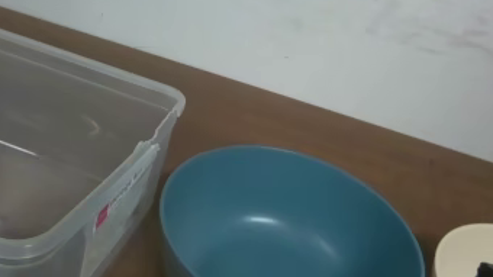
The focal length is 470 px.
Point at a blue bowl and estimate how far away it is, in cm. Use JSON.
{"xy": [295, 255], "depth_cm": 36.0}
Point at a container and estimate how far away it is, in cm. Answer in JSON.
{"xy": [9, 189], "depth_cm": 36.1}
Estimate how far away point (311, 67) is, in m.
0.618
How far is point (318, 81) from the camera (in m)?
0.624
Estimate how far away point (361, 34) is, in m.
0.583
